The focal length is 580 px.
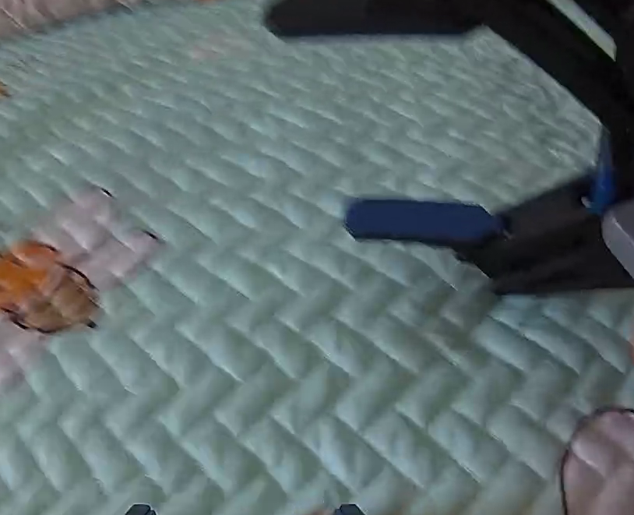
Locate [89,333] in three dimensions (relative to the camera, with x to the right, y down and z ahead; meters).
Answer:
(-0.104, 0.033, 0.251)

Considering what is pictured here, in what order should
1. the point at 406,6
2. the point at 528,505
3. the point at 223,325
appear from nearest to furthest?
the point at 406,6, the point at 528,505, the point at 223,325

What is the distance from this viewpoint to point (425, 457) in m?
0.19

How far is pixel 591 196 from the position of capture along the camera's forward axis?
0.18 m

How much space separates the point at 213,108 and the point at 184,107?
0.080ft

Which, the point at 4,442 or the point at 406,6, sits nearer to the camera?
the point at 406,6

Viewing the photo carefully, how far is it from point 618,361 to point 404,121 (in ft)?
0.62

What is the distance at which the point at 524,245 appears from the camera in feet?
0.63

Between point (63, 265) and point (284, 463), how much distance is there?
0.17 metres

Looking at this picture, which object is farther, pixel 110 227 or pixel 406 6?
pixel 110 227

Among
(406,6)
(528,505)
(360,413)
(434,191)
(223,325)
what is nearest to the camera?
(406,6)

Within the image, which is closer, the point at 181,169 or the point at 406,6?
the point at 406,6

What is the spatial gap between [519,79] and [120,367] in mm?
309

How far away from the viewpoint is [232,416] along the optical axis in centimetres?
20.9

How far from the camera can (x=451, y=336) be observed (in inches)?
8.75

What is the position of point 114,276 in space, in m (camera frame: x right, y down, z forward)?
(-0.099, 0.008, 0.275)

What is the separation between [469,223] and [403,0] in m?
0.09

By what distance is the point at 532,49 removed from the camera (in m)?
0.13

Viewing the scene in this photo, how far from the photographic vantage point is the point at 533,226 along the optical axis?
19.2 cm

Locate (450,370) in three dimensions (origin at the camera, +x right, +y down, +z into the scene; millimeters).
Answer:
(50, 41, 211)

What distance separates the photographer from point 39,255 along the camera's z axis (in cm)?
30.0

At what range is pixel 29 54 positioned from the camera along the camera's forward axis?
0.57 meters

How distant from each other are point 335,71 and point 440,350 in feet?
0.81
